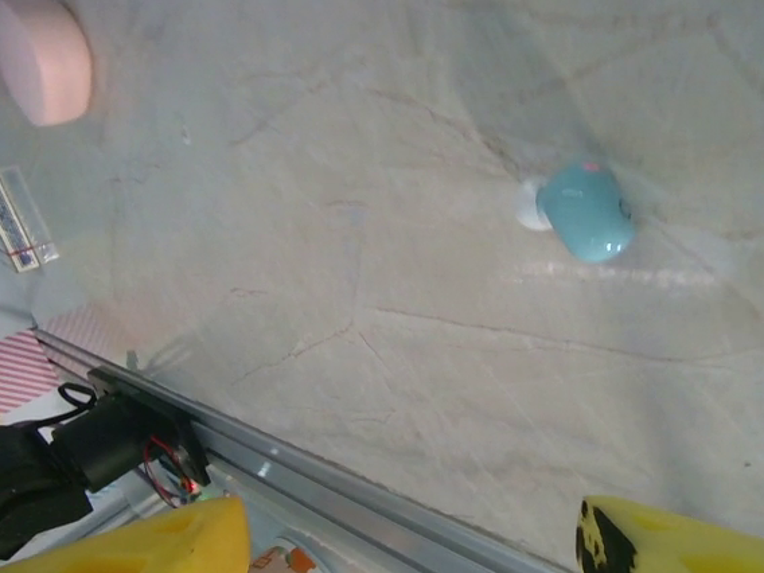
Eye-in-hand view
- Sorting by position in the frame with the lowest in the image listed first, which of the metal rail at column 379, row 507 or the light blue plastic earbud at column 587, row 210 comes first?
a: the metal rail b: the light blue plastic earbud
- a
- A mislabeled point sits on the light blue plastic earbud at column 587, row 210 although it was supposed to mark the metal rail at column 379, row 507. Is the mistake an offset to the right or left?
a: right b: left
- a
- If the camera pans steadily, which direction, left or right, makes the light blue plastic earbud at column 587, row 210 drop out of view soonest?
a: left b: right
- a
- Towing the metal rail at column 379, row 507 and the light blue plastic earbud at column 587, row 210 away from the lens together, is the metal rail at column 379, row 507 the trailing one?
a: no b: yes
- a
